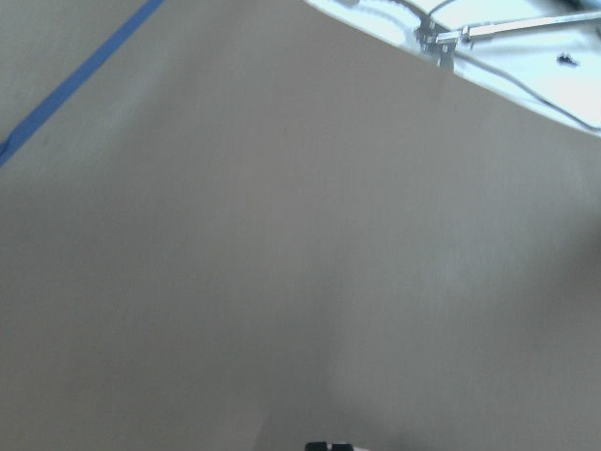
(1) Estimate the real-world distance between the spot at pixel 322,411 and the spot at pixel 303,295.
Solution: 5.7 cm
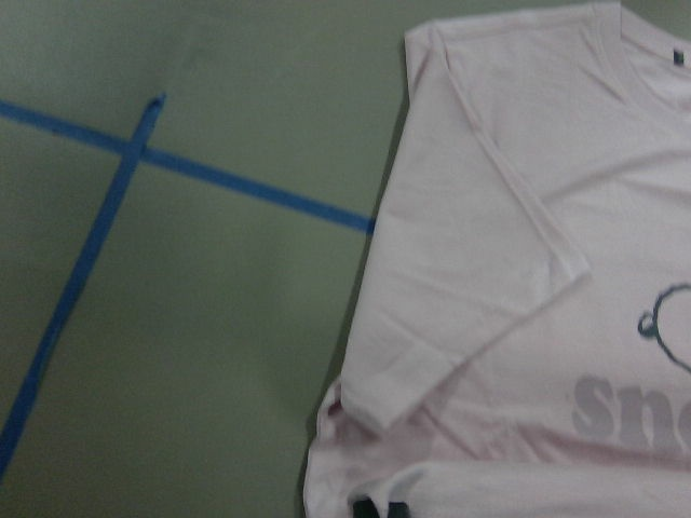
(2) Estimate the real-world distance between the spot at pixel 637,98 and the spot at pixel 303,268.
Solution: 28.5 cm
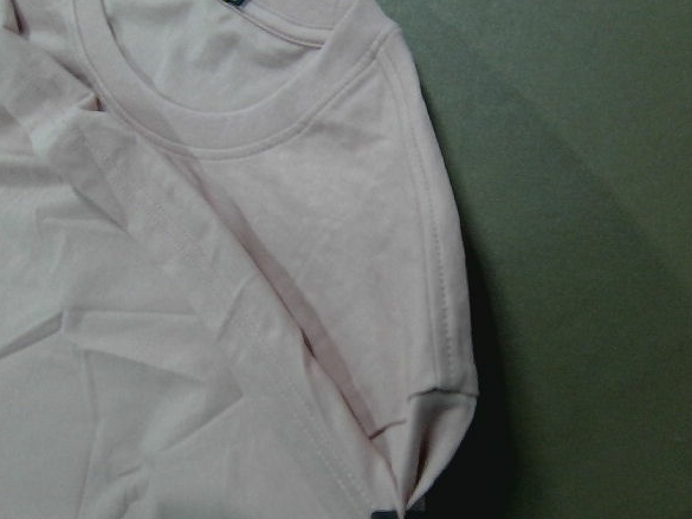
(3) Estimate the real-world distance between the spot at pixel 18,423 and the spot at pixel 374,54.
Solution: 24.0 cm
